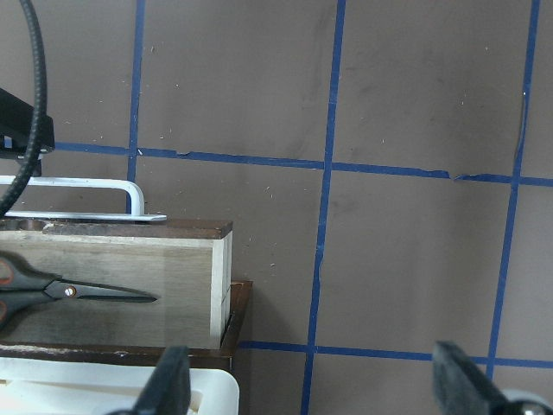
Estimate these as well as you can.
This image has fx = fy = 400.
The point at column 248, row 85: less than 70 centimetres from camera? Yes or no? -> yes
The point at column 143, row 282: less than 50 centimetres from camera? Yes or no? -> yes
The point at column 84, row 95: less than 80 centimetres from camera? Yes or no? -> yes
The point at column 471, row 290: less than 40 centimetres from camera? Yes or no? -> no
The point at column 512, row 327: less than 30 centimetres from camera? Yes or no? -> no
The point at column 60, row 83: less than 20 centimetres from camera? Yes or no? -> no
